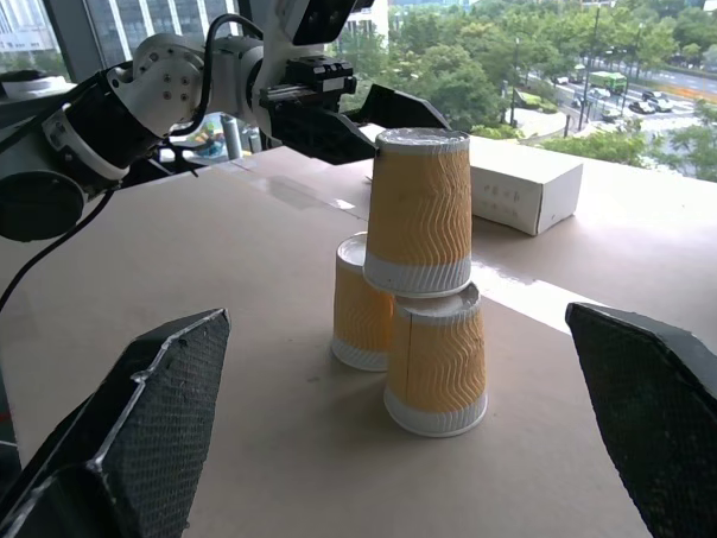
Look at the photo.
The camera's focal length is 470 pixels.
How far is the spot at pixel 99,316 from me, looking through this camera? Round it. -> 0.44 meters
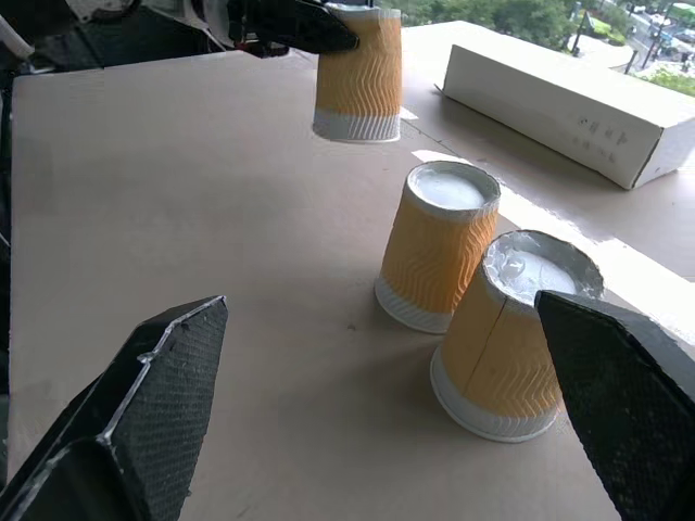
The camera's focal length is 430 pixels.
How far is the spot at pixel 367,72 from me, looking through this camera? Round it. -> 0.28 meters
